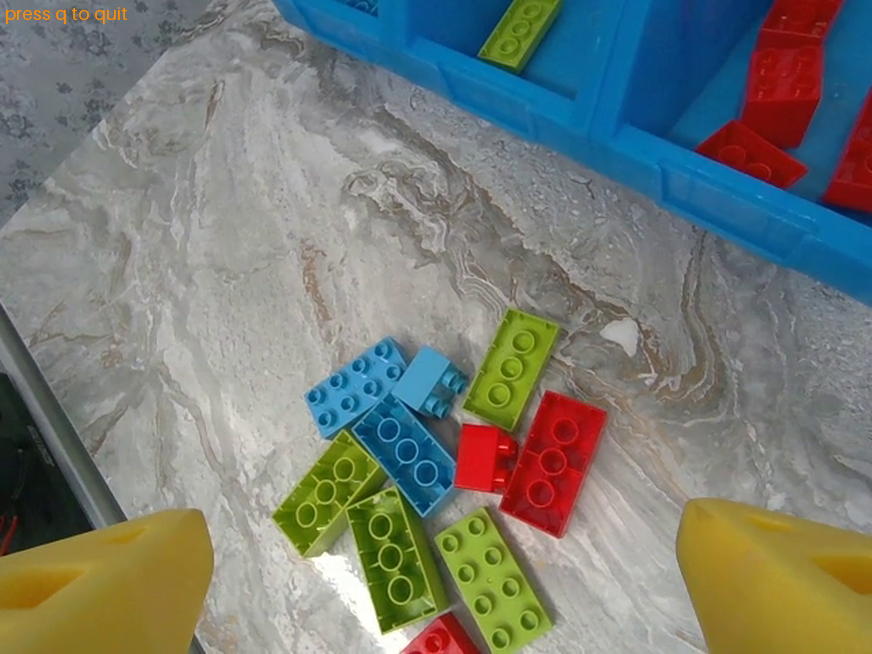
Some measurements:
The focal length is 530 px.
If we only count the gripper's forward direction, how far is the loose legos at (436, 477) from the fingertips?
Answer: Approximately 14.4 cm.
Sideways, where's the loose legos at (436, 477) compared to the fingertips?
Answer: Best guess: 0.1 cm left.
